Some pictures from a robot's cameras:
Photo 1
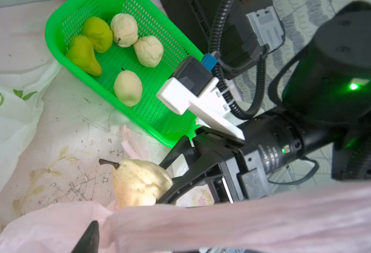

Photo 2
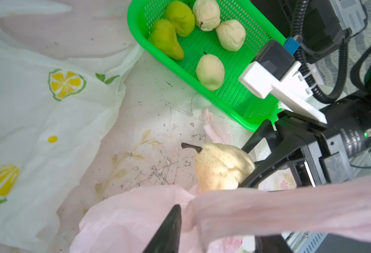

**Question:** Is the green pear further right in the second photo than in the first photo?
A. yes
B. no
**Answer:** A

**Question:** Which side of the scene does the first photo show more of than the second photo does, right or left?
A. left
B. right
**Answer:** B

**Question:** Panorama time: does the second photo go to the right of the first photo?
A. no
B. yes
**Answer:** A

